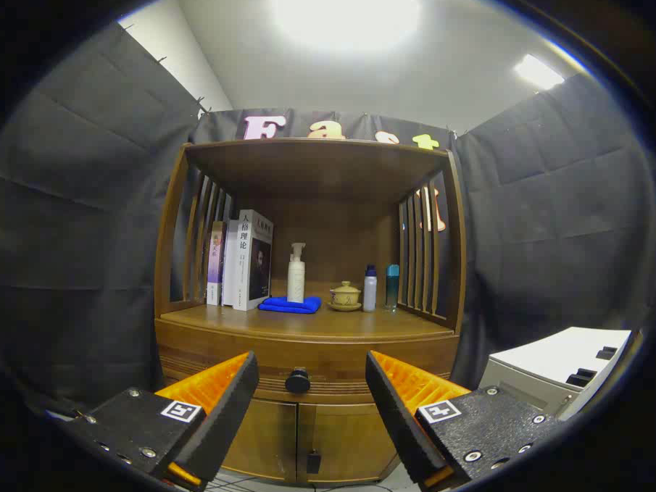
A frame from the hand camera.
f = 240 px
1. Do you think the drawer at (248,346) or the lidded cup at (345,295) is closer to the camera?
drawer
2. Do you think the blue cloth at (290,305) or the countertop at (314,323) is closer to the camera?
countertop
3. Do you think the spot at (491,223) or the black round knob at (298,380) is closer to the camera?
black round knob at (298,380)
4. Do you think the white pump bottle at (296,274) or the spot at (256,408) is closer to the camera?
spot at (256,408)
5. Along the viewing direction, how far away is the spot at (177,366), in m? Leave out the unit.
0.298
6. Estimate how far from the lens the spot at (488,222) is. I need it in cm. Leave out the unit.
113.8
